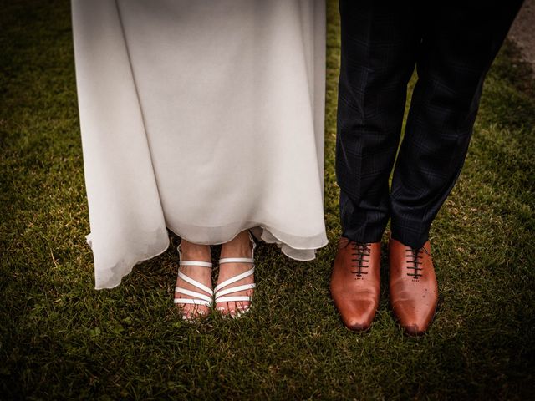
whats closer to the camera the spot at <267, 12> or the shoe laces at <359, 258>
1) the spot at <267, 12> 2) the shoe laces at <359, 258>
1)
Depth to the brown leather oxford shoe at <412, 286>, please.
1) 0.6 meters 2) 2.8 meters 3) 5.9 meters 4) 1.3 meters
4)
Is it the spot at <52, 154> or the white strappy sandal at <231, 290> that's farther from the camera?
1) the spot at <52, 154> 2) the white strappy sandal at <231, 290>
1)
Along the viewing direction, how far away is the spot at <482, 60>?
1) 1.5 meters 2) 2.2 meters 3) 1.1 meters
3)
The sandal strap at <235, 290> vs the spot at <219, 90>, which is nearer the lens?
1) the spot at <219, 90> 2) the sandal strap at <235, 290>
1)
